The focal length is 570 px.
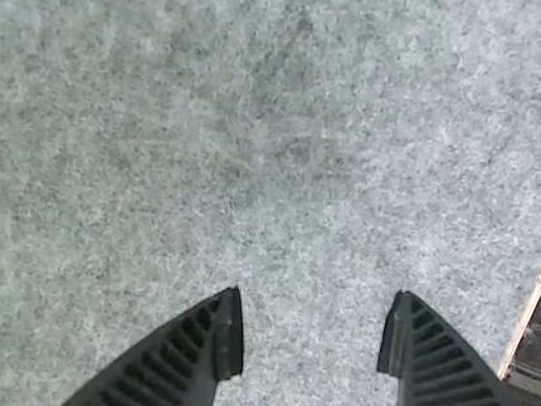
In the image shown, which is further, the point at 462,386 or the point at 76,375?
the point at 76,375

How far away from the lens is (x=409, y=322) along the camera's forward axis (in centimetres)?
11.4

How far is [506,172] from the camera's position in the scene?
16.9 cm

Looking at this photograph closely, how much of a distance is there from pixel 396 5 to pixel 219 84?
5.6cm

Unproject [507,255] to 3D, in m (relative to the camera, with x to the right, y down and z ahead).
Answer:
(0.072, 0.016, 0.170)

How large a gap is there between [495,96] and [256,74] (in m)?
0.071

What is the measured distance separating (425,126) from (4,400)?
0.477 feet

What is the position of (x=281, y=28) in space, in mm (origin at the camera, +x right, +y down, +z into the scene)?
(3, -50, 164)

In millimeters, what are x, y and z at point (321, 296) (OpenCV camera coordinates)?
(15, 28, 168)

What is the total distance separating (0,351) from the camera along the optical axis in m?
0.163

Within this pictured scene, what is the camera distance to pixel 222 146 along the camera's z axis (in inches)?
6.47

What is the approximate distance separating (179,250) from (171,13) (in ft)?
0.221

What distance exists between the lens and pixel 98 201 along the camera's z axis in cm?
16.3

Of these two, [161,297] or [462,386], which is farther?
[161,297]

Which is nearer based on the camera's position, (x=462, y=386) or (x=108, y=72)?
(x=462, y=386)

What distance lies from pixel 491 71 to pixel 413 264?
0.062 meters

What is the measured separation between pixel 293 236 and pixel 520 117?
77 millimetres

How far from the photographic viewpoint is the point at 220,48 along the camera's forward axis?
0.163m

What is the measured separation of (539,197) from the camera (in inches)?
6.69

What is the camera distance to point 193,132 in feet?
0.538

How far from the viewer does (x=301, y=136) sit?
0.165 metres
